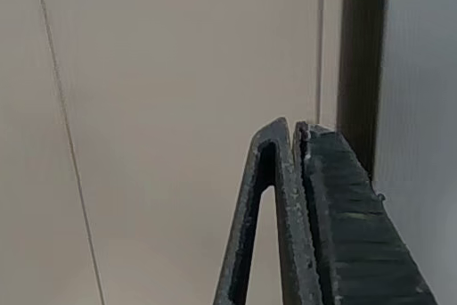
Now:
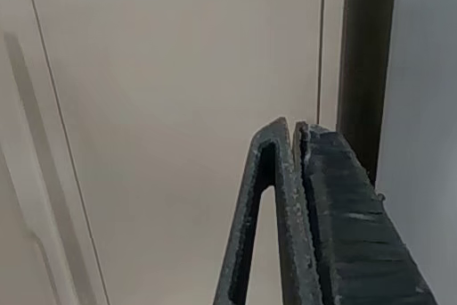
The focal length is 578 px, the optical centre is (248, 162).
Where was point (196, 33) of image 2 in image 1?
[203, 80]
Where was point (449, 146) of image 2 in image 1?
[438, 181]
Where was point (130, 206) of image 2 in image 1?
[136, 247]
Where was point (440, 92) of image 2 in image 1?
[427, 129]
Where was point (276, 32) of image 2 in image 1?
[277, 78]
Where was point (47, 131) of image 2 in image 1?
[59, 173]
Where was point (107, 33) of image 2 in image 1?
[120, 80]
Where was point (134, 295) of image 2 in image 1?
out of view
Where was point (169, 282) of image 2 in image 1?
out of view
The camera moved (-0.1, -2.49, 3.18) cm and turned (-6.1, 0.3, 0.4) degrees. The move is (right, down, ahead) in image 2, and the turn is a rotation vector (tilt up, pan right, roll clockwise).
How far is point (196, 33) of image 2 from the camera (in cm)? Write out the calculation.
Match in image 1: (203, 80)
Lens distortion: small
Corrected for the turn = (203, 80) rotated by (6.1, -0.3, -0.4) degrees = (198, 16)
Parallax in y = 16 − 33 = -17 px
Pixels from centre = 16 − 162 = -146 px
Depth = (focal length × move down − pixels from centre × move ahead) / parallax = (578 × (-2.49) − (-146) × 3.18) / (-17) = (-1439.22 − (-464.28)) / (-17) = -974.94 / (-17) = 57.3 cm
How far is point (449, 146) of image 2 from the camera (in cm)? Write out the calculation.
Match in image 1: (438, 181)
Lens distortion: small
Corrected for the turn = (438, 181) rotated by (6.1, -0.3, -0.4) degrees = (435, 118)
Parallax in y = 118 − 146 = -28 px
Pixels from centre = 118 − 162 = -44 px
Depth = (focal length × move down − pixels from centre × move ahead) / parallax = (578 × (-2.49) − (-44) × 3.18) / (-28) = (-1439.22 − (-139.92)) / (-28) = -1299.3 / (-28) = 46.4 cm
